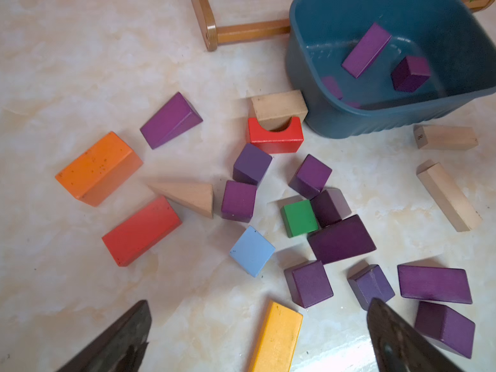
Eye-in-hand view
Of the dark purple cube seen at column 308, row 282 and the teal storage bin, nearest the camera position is the dark purple cube.
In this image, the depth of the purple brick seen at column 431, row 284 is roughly 21.4 cm.
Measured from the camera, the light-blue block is 18.5 cm away.
